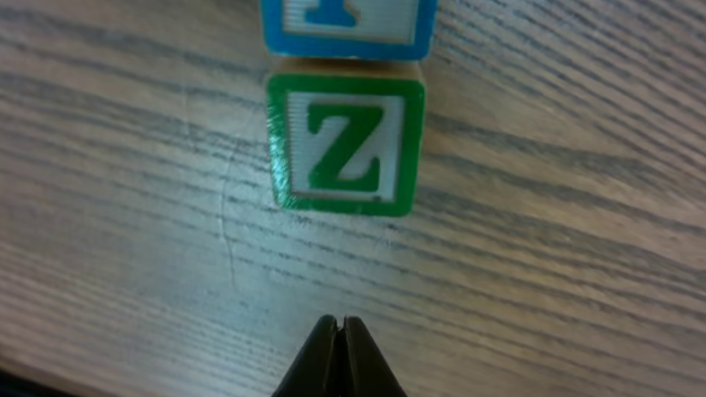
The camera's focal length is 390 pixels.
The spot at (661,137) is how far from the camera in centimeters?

10.3 centimetres

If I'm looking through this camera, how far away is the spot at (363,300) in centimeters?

13.8 centimetres

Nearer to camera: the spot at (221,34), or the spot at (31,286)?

the spot at (221,34)

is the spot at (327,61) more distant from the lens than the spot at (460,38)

no

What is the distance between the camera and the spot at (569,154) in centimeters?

10.7 centimetres

